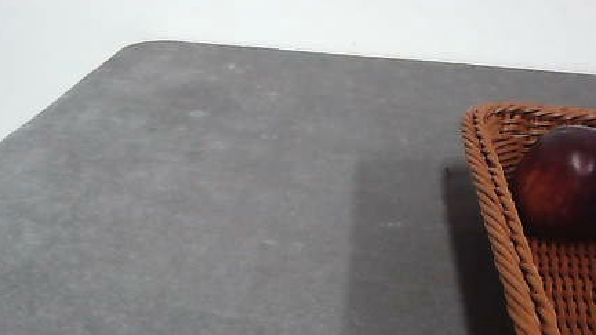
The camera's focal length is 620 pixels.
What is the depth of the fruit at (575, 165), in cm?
34.6
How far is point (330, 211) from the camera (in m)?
0.41
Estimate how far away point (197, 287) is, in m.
0.34
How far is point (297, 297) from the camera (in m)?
0.33
